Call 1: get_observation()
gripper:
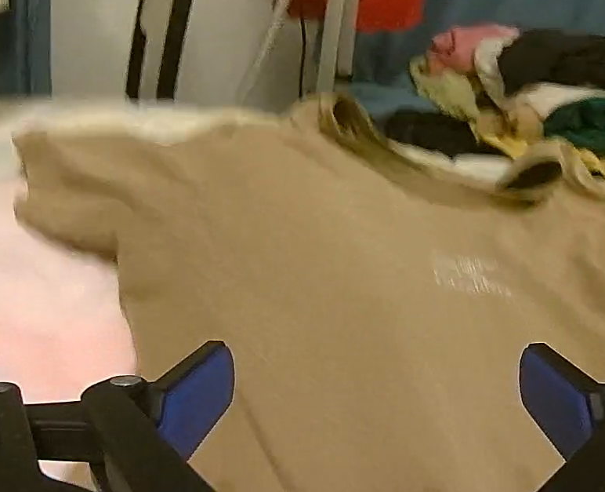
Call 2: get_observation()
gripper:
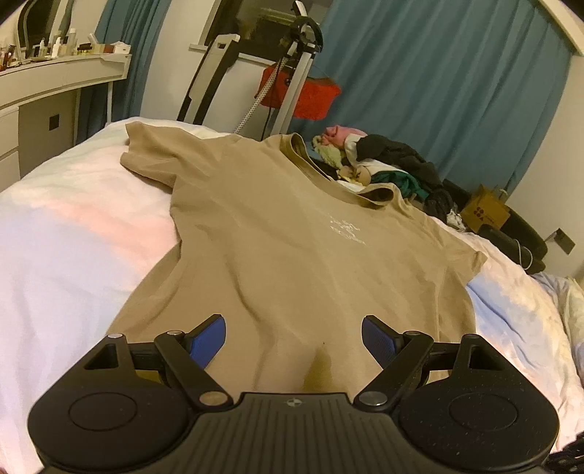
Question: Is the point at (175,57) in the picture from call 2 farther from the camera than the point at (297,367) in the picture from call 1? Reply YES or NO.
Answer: YES.

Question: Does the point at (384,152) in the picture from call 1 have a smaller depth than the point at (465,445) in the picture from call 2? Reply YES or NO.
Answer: NO.

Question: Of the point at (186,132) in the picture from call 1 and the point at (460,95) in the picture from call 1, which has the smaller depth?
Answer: point at (186,132) in the picture from call 1

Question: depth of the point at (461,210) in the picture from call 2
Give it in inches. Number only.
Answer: 60.9

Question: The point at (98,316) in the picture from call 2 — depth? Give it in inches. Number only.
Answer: 6.5

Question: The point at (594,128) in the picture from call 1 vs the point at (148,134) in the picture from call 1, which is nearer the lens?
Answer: point at (148,134) in the picture from call 1

